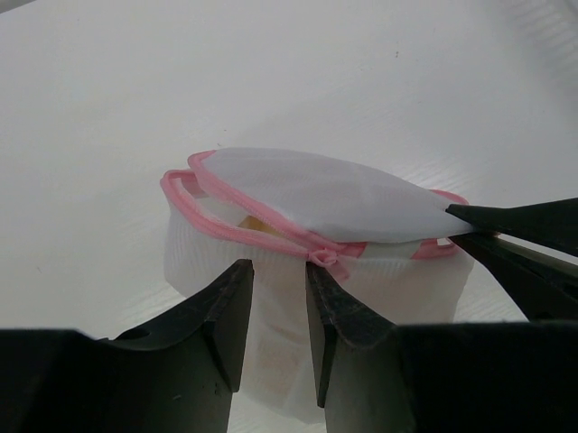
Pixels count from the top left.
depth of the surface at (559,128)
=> 307 millimeters
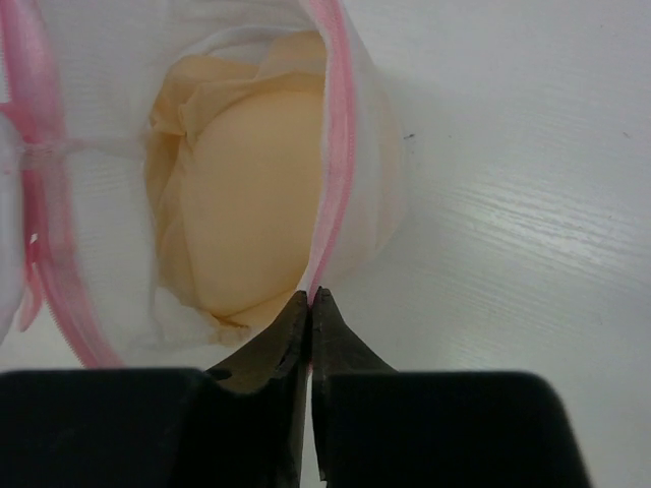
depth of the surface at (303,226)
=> 211 millimeters
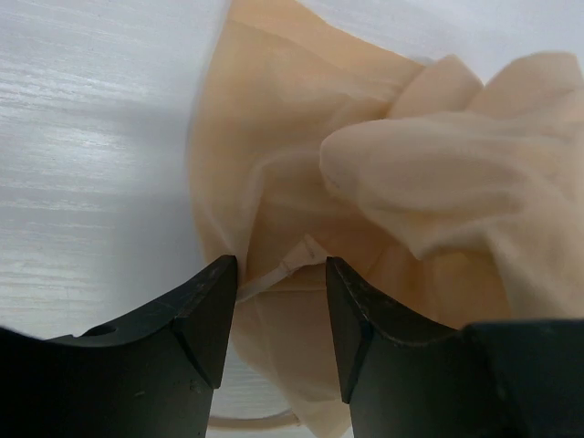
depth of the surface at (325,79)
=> 149 millimeters
